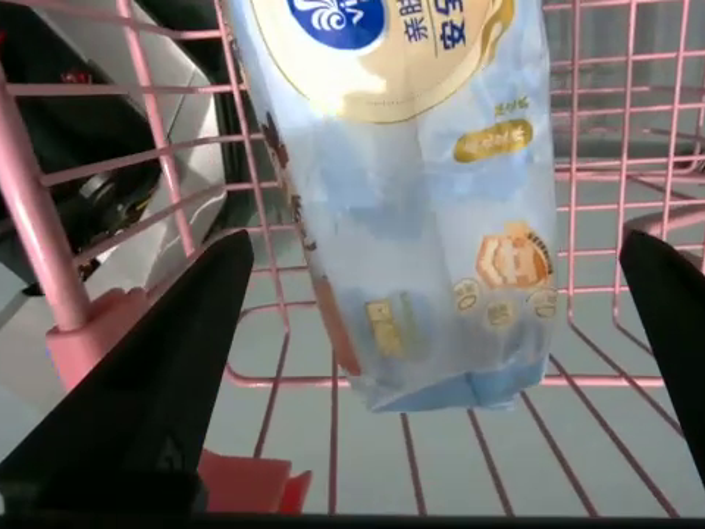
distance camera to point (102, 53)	61.1 cm
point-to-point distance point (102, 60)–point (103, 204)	20.5 cm
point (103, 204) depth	72.5 cm
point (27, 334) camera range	76.2 cm
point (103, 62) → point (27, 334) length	42.4 cm
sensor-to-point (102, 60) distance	61.4 cm
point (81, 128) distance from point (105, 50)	10.8 cm
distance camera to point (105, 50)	60.9 cm
